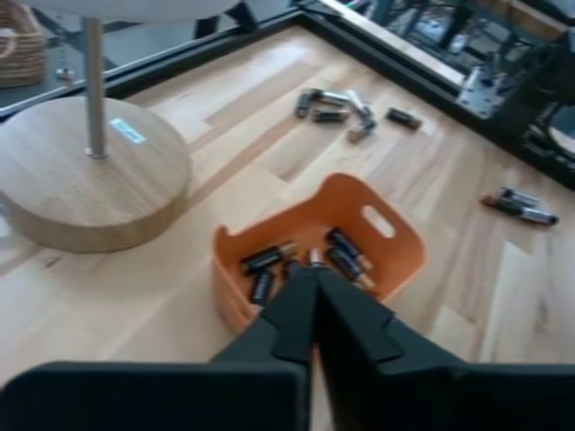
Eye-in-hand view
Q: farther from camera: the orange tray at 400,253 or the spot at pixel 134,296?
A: The orange tray at 400,253 is further away.
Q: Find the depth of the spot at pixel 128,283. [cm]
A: The spot at pixel 128,283 sits about 26.8 cm away.
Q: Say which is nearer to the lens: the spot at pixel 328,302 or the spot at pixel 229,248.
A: It's the spot at pixel 328,302.
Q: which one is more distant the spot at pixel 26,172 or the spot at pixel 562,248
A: The spot at pixel 562,248 lies farther out.
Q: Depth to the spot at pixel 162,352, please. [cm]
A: It's 24.5 cm away.
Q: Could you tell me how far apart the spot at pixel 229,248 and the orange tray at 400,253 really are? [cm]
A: About 14.1 cm, straight-line.
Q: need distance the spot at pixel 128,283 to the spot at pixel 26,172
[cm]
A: It comes to 10.1 cm.
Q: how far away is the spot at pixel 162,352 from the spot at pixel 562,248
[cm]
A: The distance is about 46.1 cm.
